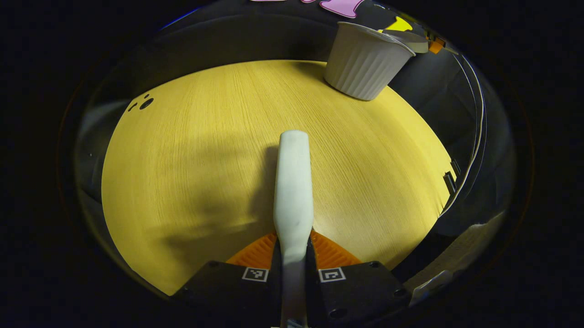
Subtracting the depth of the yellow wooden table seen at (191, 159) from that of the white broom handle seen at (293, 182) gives -4.7 cm.
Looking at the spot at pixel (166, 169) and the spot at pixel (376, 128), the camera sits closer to the spot at pixel (166, 169).
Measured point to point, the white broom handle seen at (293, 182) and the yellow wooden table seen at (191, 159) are 15.4 cm apart.
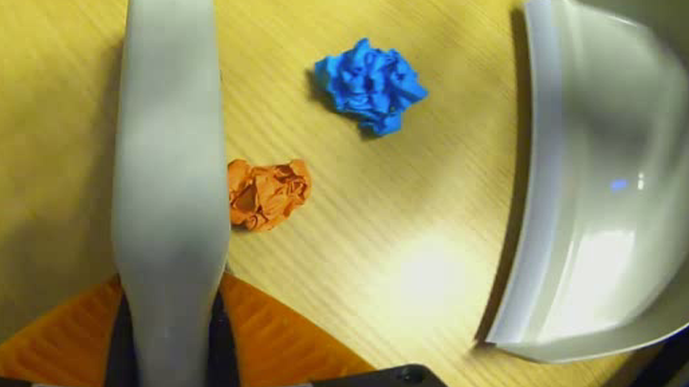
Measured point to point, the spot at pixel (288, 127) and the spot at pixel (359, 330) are 10.0 cm apart.
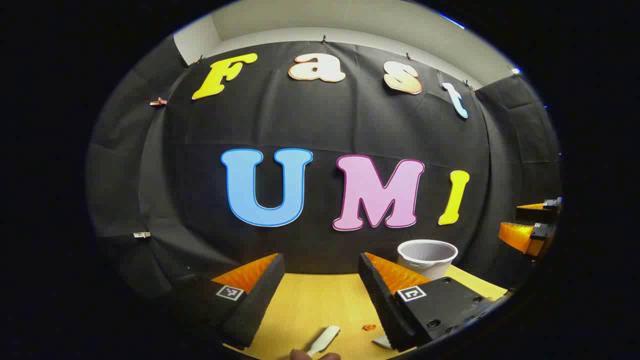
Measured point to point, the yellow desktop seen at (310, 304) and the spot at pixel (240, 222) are 41.8 cm apart.
